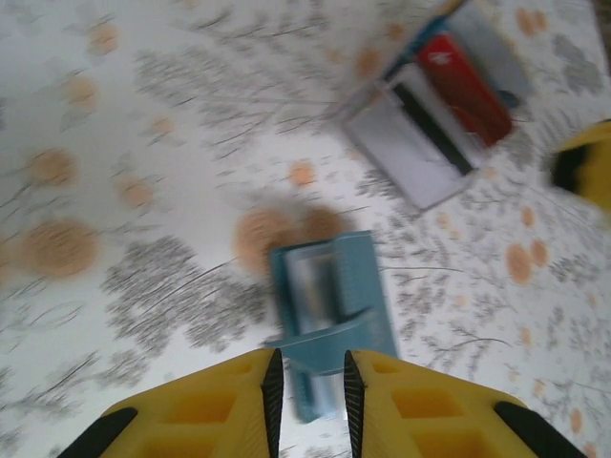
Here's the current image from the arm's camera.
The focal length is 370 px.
the point at <292, 52> depth (cm): 26.3
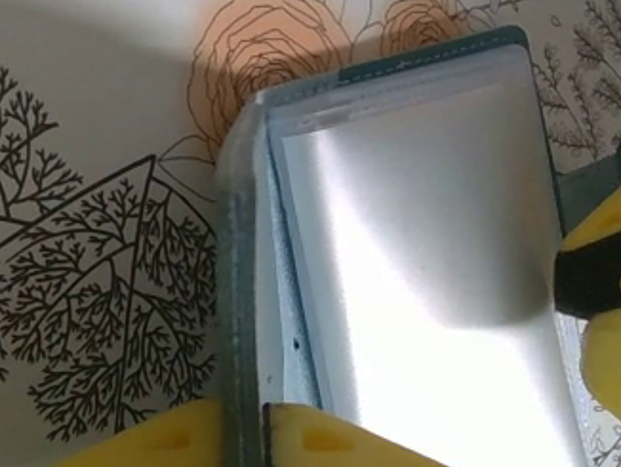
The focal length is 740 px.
the point at <63, 294> depth (cm): 11.3
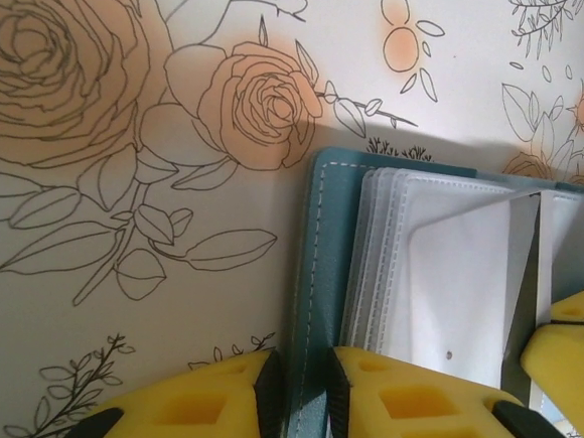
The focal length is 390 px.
the point at <88, 103> depth (cm): 6.7
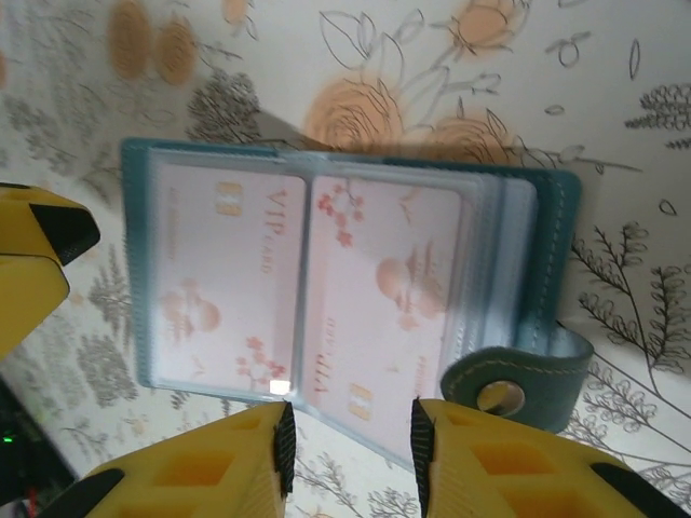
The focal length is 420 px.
the point at <268, 169> depth (cm): 14.5
